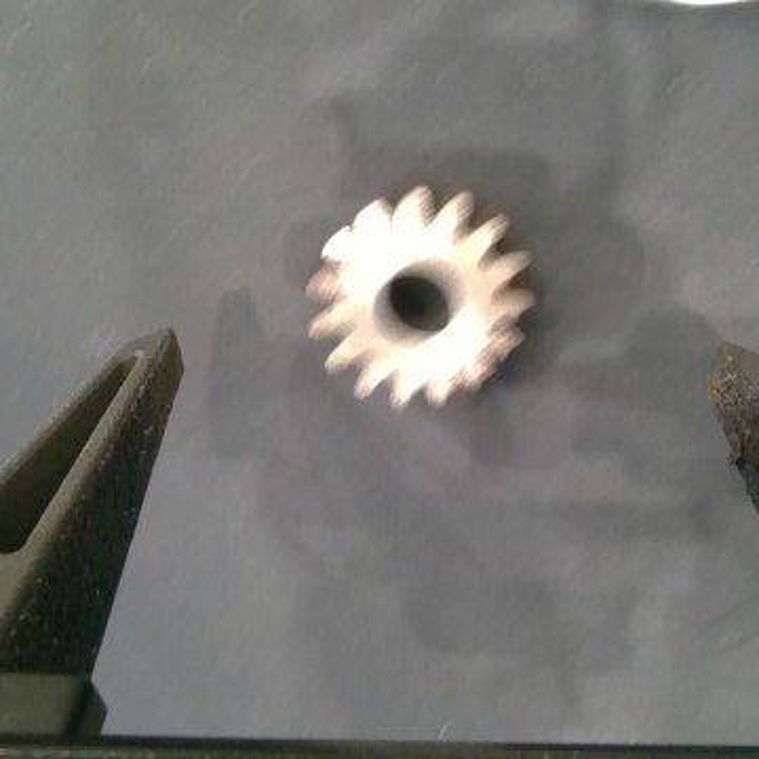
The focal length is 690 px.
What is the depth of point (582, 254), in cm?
15.4
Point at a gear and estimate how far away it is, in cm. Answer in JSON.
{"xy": [422, 302], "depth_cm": 14.3}
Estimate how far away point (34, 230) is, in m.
0.159
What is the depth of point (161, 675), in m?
0.207
